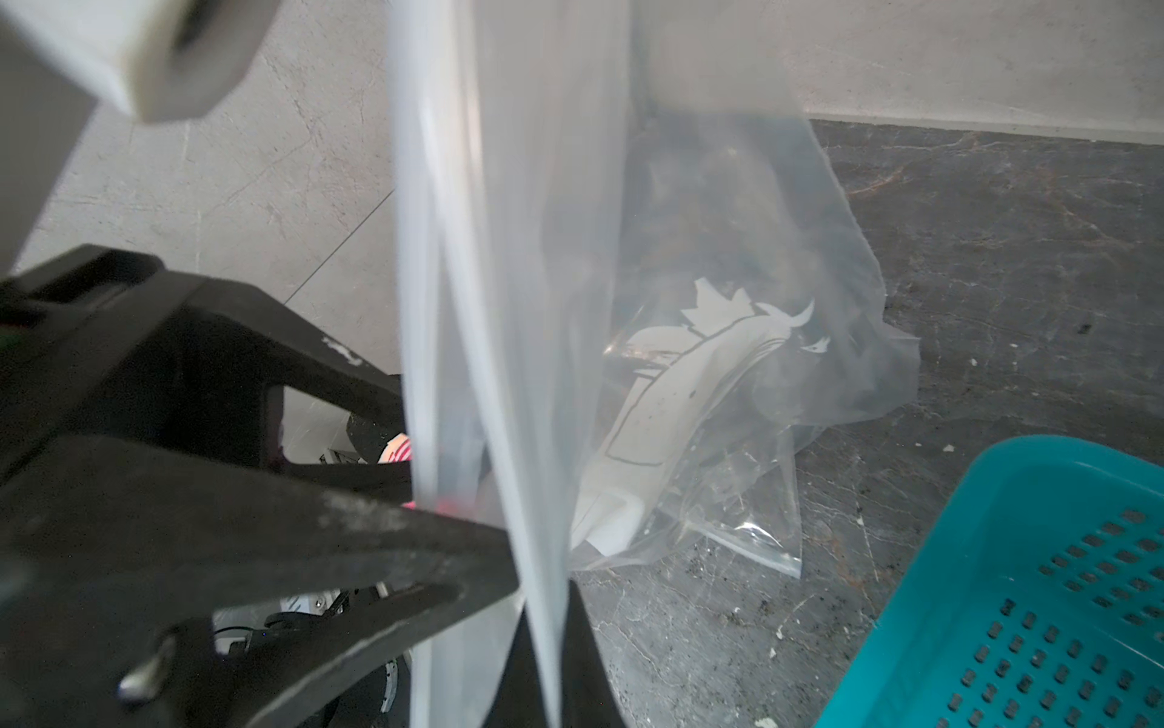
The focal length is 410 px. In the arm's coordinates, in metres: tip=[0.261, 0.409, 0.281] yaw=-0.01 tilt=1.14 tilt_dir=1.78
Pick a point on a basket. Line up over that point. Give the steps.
Basket: pixel (1016, 635)
Spot straight below the gripper: (720, 656)
Gap right in the picture ≈ 0.165 m
Gap up in the picture ≈ 0.009 m
Picture right, in the arm's axes = (cos(yaw), sin(yaw)) = (cos(-0.01), sin(-0.01)) = (1.000, -0.010)
Picture up, in the arm's axes = (-sin(yaw), cos(yaw)) = (0.010, 1.000)
Move = gap right × picture right + gap up × picture up = 0.165 × (1.000, -0.010) + 0.009 × (0.010, 1.000) = (0.165, 0.007) m
New position = tip + move = (0.261, 0.409) + (0.165, 0.007) = (0.426, 0.416) m
Length of the move = √(0.165² + 0.007²) = 0.165 m
Lined up before the move (within 0.02 m)? 0.165 ≥ 0.02, so no
